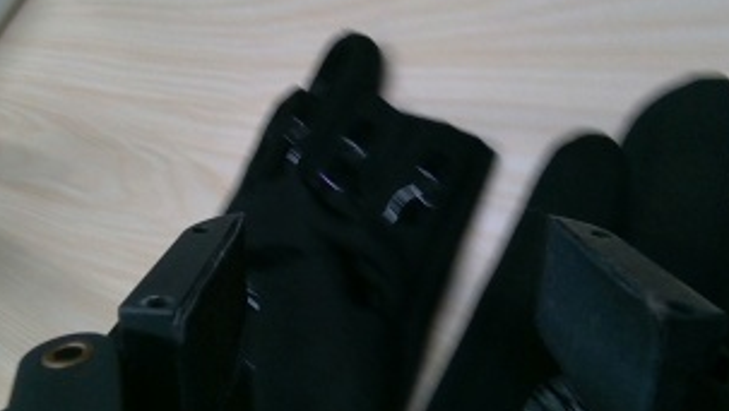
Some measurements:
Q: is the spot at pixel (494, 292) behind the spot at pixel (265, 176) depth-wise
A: Nope.
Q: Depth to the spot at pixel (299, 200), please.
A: About 0.189 m.
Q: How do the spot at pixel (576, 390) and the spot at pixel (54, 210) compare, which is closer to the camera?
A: The spot at pixel (576, 390).
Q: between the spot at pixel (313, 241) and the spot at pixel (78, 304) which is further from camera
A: The spot at pixel (78, 304).
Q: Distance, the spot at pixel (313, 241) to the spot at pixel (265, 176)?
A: About 0.039 m.
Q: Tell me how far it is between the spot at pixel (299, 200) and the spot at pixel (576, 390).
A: About 0.121 m.
